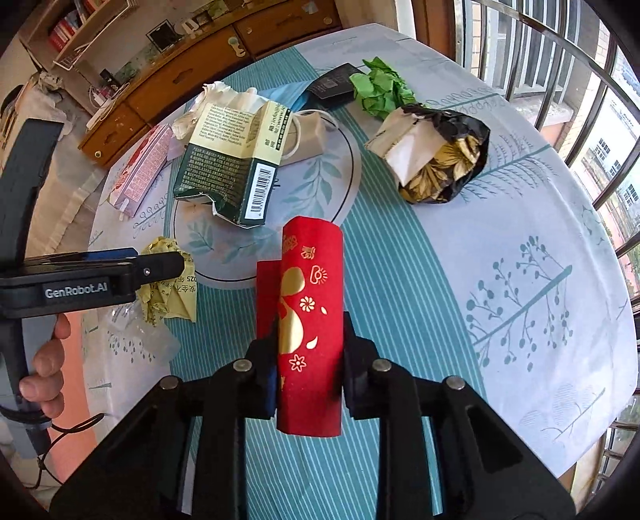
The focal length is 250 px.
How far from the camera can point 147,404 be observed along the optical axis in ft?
0.168

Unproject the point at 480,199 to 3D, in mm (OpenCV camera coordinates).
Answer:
(123, -39, 147)

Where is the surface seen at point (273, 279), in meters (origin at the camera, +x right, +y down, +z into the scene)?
(-0.024, 0.016, 0.150)

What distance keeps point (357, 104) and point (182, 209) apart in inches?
8.42

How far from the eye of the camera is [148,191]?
0.284m

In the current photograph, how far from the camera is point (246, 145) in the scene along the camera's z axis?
0.178 metres

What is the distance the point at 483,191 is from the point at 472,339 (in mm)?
107

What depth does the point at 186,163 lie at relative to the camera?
7.02 inches

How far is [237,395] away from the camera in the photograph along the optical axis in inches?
2.44

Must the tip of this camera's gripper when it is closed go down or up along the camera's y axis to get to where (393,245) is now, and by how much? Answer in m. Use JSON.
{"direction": "up", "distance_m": 0.041}

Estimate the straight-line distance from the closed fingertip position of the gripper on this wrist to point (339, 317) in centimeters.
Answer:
3.7

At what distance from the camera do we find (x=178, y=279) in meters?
0.178

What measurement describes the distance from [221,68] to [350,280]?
0.898 meters

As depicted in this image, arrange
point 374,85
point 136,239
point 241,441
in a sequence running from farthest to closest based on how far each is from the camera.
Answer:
1. point 136,239
2. point 374,85
3. point 241,441

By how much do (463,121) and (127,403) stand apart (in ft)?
1.287

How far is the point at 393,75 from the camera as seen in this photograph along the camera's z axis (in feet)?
0.566

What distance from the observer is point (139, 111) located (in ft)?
2.175

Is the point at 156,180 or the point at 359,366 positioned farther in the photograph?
the point at 156,180

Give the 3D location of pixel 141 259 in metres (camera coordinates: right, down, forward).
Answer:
(-0.104, 0.004, 0.124)

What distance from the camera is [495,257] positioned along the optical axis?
13.1 cm

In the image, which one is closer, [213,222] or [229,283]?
[229,283]

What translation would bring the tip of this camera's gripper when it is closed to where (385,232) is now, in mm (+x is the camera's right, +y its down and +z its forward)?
(48, -50, 31)

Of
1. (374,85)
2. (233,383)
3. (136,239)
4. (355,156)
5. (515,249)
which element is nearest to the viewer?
(233,383)

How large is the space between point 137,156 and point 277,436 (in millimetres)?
367

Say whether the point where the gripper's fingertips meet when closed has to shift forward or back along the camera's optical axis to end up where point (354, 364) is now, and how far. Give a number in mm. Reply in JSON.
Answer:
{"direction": "back", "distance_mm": 51}

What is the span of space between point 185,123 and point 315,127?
13.1 centimetres

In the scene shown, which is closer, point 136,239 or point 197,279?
point 197,279
